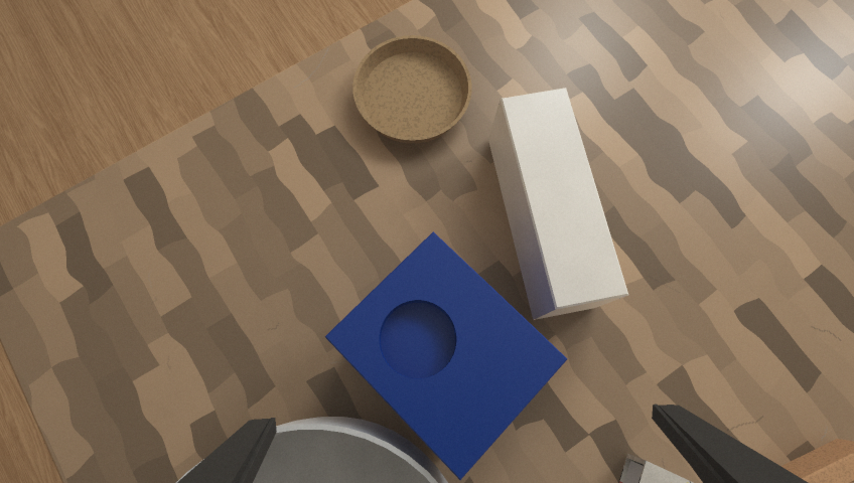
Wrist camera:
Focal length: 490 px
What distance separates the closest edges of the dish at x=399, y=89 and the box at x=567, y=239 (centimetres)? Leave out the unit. 1.8
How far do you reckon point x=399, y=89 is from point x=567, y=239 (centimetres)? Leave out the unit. 13.6
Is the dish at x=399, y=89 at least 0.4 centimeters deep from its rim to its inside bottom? Yes.
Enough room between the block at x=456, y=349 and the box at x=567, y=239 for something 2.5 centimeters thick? No.
